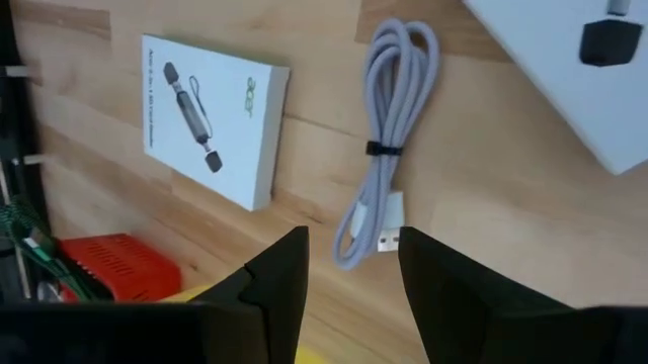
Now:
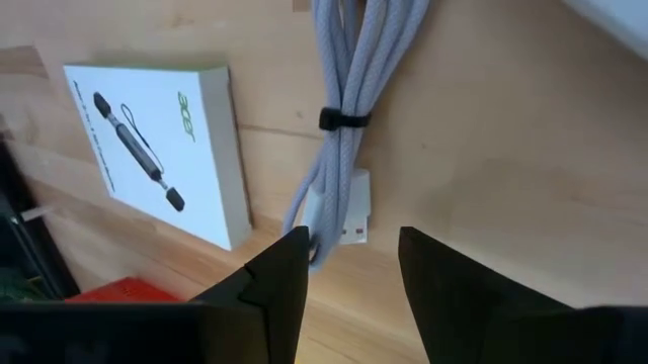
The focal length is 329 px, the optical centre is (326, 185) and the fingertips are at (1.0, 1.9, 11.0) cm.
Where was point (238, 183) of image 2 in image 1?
[272, 158]
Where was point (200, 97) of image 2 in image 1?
[267, 85]
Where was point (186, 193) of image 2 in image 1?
[226, 158]
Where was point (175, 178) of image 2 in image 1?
[220, 144]
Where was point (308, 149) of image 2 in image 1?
[338, 141]
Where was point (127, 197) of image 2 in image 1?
[162, 154]
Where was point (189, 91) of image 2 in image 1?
[259, 78]
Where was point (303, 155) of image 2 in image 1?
[332, 145]
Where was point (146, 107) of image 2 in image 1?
[214, 83]
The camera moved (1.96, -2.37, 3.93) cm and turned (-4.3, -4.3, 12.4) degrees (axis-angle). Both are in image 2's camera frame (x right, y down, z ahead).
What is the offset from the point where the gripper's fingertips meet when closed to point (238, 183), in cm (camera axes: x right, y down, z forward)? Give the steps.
Same point in image 1: (272, 158)
Lens distortion: small
Corrected for the turn = (272, 158) rotated by (4.3, 4.3, -12.4) degrees = (289, 143)
Shift in x = 289 - 238 = 51 px
Pixels from centre = 289 - 326 = -37 px
Depth = (focal length * move right - pixels from centre * move ahead) / shift = (329 * 1.96 - (-37) * 3.93) / 51 = (644.84 - (-145.41)) / 51 = 790.25 / 51 = 15.5 cm
Right of the camera = (x - centre x) * depth / focal length = (238 - 326) * 15.5 / 329 = -4.1 cm
Down from the camera = (y - centre y) * depth / focal length = (183 - 185) * 15.5 / 329 = -0.1 cm
From the fingertips = (right, down, depth) - fingertips = (-4.1, -0.1, 15.5) - (1.0, 1.9, 11.0) = (-5.1, -2.0, 4.5) cm
Would the fingertips close on that exact spot? no
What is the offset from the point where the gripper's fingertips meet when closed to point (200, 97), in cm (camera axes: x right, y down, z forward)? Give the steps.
Same point in image 1: (267, 85)
Lens distortion: small
Corrected for the turn = (267, 85) rotated by (4.3, 4.3, -12.4) degrees = (268, 72)
Shift in x = 268 - 200 = 68 px
Pixels from centre = 268 - 326 = -58 px
Depth = (focal length * move right - pixels from centre * move ahead) / shift = (329 * 1.96 - (-58) * 3.93) / 68 = (644.84 - (-227.94)) / 68 = 872.78 / 68 = 12.8 cm
Right of the camera = (x - centre x) * depth / focal length = (200 - 326) * 12.8 / 329 = -4.9 cm
Down from the camera = (y - centre y) * depth / focal length = (97 - 185) * 12.8 / 329 = -3.4 cm
From the fingertips = (right, down, depth) - fingertips = (-4.9, -3.4, 12.8) - (1.0, 1.9, 11.0) = (-5.9, -5.3, 1.8) cm
Would the fingertips close on that exact spot? no
